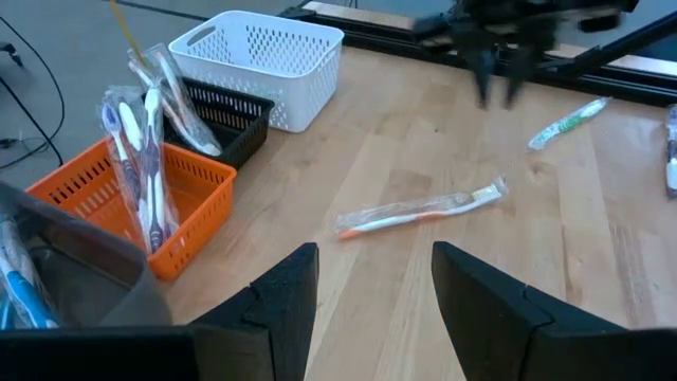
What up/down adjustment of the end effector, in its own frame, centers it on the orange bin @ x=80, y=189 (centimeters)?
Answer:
Go 5.4cm down.
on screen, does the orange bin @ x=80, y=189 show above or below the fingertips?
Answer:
In the picture, the orange bin @ x=80, y=189 is above the fingertips.
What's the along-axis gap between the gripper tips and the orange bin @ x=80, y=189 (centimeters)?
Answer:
21.5cm along the approach axis.
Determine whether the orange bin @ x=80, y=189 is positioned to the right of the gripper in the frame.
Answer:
Nope
